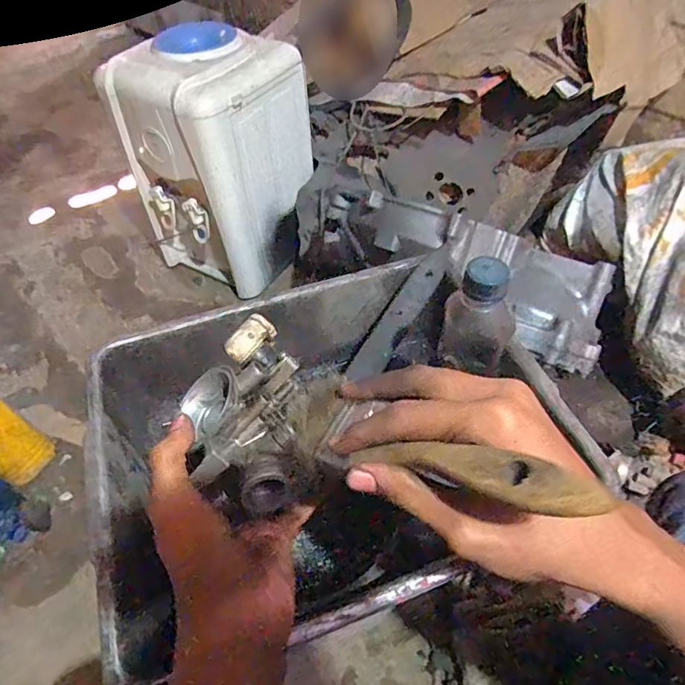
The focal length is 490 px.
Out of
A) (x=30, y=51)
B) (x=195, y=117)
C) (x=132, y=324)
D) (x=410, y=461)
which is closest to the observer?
(x=410, y=461)

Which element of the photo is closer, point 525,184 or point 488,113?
point 488,113

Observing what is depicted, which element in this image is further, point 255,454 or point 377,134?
point 377,134

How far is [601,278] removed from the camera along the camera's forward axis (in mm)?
674

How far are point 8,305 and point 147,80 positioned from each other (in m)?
0.660

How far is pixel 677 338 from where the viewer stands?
2.739 feet

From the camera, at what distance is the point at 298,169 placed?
42.73 inches

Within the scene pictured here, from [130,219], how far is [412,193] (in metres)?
0.781

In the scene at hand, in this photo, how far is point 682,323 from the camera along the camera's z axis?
0.826 m

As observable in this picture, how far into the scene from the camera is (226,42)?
894 mm

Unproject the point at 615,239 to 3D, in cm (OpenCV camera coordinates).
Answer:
(50.8, -19.2, 91.0)

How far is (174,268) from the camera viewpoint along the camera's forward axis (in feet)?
3.991

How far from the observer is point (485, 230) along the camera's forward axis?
2.244ft

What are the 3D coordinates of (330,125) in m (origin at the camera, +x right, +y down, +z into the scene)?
(-0.026, -0.481, 1.083)

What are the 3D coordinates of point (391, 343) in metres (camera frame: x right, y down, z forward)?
(0.051, 0.001, 0.515)

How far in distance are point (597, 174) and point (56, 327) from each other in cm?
125.0

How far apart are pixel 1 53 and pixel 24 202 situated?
0.845 metres

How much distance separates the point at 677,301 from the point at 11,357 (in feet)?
4.311

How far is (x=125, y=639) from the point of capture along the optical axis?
12.26 inches

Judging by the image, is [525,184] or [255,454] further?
[525,184]

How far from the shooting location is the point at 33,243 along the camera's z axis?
131.5 centimetres

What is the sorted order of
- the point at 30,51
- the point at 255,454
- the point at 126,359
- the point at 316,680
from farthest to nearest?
1. the point at 30,51
2. the point at 316,680
3. the point at 126,359
4. the point at 255,454

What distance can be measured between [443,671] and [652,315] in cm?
67.9
